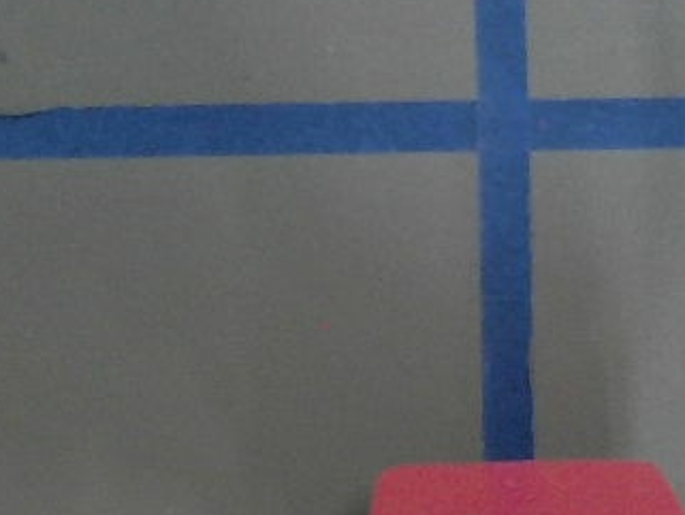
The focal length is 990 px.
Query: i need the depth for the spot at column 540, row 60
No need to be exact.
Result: 19 centimetres
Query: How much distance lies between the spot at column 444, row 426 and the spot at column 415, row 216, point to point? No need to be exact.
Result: 4 centimetres
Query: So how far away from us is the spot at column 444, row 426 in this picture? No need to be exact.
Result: 19 centimetres
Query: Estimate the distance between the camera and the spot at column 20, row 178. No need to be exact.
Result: 20 centimetres
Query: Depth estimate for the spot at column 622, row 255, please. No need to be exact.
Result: 19 centimetres
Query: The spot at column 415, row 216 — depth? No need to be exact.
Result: 19 centimetres
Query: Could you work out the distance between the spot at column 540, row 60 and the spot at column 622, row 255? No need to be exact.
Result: 4 centimetres
